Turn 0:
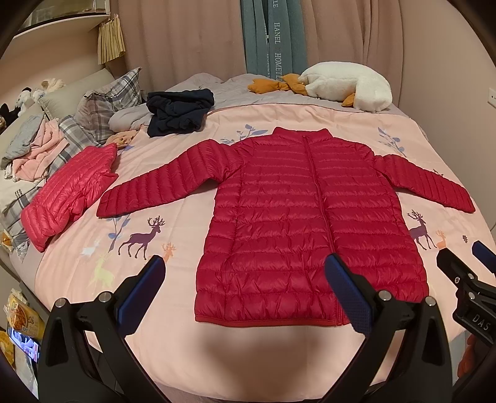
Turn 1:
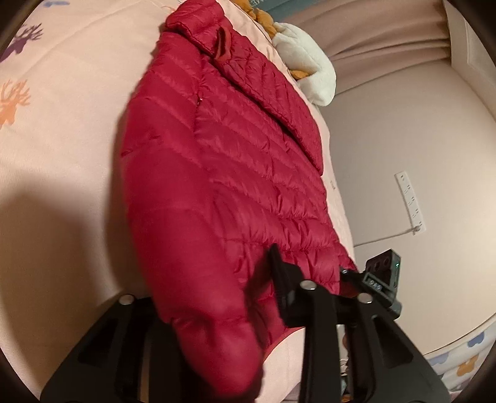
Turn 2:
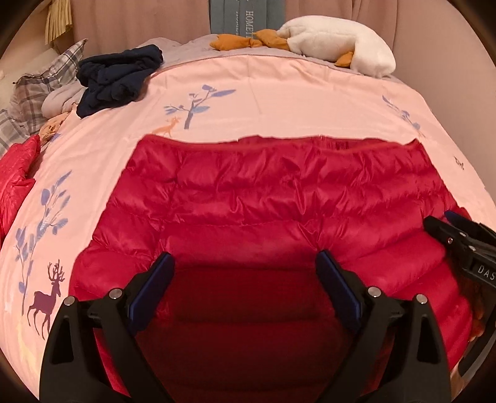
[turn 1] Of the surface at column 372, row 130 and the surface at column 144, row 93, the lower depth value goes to the surface at column 144, row 93.
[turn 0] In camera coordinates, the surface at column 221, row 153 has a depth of 492 millimetres.
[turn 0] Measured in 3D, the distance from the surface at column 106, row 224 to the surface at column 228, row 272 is 374 millimetres.
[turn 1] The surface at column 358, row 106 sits 1313 millimetres from the camera.
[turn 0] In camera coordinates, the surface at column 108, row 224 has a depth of 409 millimetres.
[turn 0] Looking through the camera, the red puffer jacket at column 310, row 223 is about 323 millimetres away.
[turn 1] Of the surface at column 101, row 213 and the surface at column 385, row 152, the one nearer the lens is the surface at column 101, row 213.
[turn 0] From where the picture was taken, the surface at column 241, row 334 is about 225 millimetres away.
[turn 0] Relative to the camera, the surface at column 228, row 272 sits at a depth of 276 millimetres.
